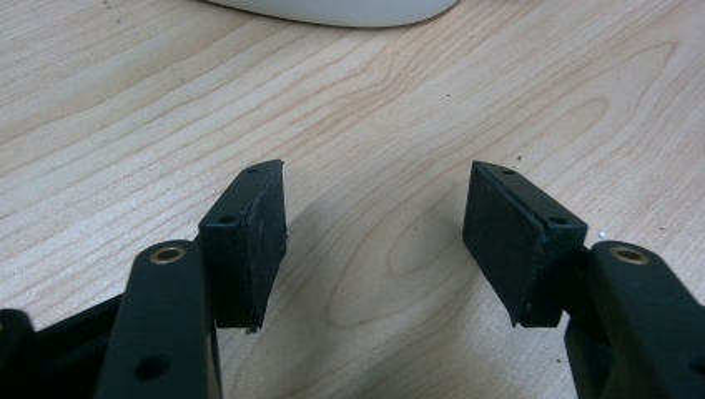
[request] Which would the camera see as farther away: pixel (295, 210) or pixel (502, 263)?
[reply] pixel (295, 210)
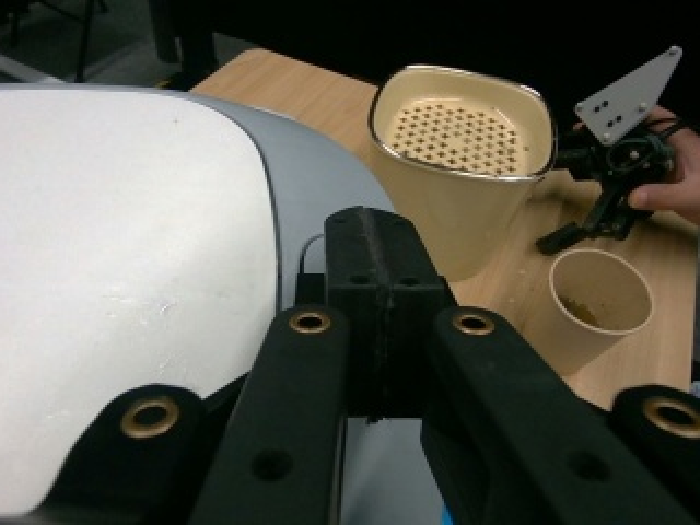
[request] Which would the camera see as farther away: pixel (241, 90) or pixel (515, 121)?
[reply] pixel (241, 90)
